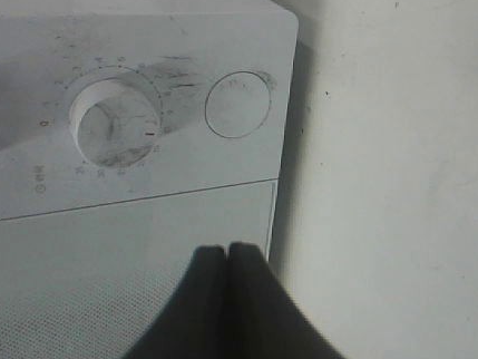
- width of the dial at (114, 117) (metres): 0.04
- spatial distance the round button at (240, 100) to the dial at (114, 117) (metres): 0.07
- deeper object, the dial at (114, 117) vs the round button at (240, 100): round button
